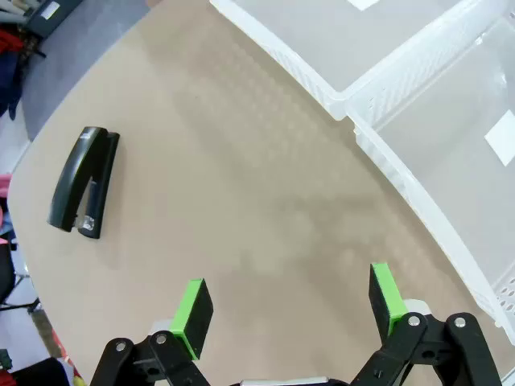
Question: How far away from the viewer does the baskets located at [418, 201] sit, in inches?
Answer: ~6.2 inches

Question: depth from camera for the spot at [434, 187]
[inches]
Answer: ~8.6 inches

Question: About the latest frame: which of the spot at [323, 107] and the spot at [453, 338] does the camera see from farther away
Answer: the spot at [323, 107]

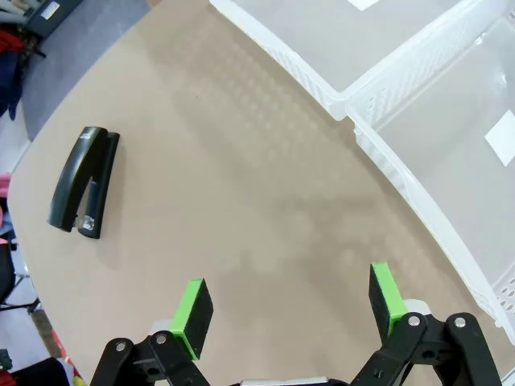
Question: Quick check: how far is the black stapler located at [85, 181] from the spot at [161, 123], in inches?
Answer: ~3.9 inches

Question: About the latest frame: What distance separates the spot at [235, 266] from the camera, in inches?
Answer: ~10.0 inches

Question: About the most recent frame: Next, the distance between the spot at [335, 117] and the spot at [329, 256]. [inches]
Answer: ~4.6 inches

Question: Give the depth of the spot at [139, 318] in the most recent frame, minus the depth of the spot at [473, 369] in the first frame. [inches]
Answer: 8.5 inches

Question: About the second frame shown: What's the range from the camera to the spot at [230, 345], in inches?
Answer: ~9.8 inches

